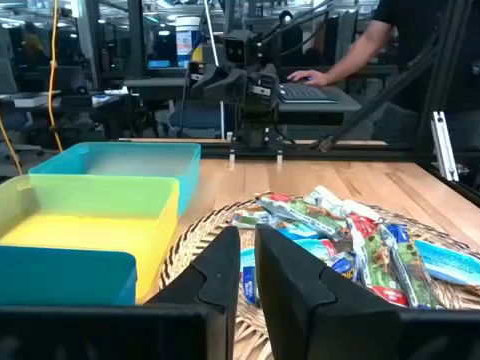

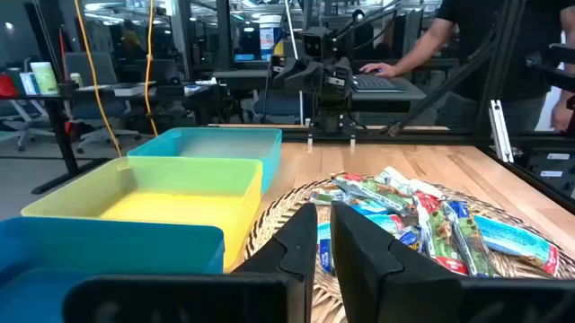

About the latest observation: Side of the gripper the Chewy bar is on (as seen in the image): right
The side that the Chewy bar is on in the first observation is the right.
